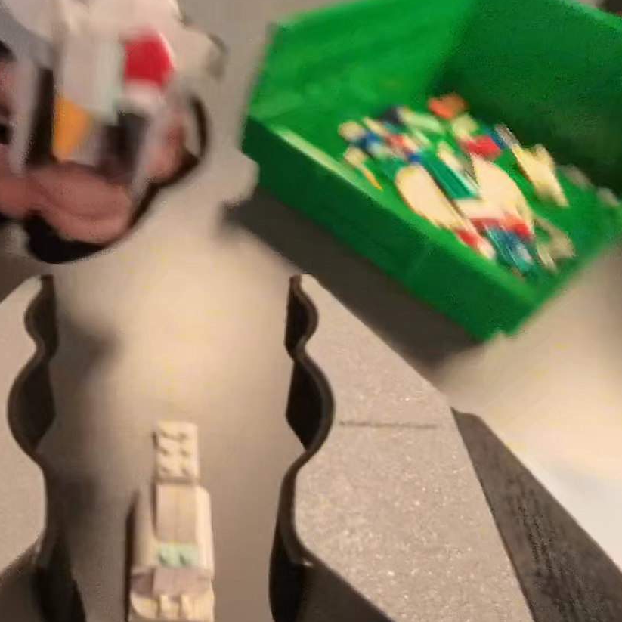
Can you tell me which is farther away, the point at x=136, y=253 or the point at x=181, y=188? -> the point at x=181, y=188
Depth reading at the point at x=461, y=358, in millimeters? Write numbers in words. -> three hundred seventy-four millimetres
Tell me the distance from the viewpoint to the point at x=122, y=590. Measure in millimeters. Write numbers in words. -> two hundred nineteen millimetres
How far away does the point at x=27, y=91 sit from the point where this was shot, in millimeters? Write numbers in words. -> one hundred seventy-four millimetres
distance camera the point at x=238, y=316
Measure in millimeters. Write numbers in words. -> three hundred thirty-eight millimetres
